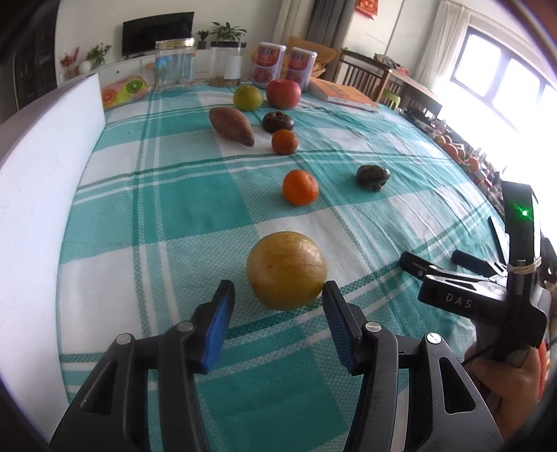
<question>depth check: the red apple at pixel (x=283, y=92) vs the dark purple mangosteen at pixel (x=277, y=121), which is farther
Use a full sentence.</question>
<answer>Out of the red apple at pixel (x=283, y=92) and the dark purple mangosteen at pixel (x=277, y=121), the one further from the camera is the red apple.</answer>
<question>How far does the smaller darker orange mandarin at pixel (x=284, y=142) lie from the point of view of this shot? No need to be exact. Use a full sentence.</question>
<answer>In camera coordinates, the smaller darker orange mandarin at pixel (x=284, y=142) has a depth of 0.24 m.</answer>
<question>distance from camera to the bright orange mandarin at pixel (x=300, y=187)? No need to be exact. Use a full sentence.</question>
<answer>The z-distance from the camera to the bright orange mandarin at pixel (x=300, y=187) is 0.18 m.</answer>
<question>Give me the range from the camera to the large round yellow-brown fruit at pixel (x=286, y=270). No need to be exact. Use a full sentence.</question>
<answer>The large round yellow-brown fruit at pixel (x=286, y=270) has a depth from the camera of 0.10 m.</answer>
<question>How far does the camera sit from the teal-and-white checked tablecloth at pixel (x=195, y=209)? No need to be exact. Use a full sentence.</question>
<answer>The picture puts the teal-and-white checked tablecloth at pixel (x=195, y=209) at a depth of 0.17 m.</answer>
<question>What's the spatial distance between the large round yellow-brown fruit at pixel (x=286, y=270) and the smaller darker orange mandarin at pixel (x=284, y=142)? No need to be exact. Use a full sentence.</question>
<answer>Between the large round yellow-brown fruit at pixel (x=286, y=270) and the smaller darker orange mandarin at pixel (x=284, y=142), the distance is 0.19 m.</answer>
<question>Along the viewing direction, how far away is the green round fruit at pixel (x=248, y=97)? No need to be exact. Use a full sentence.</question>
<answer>The z-distance from the camera to the green round fruit at pixel (x=248, y=97) is 0.30 m.</answer>
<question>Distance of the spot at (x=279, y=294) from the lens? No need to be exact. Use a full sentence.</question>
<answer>The camera is separated from the spot at (x=279, y=294) by 0.10 m.</answer>
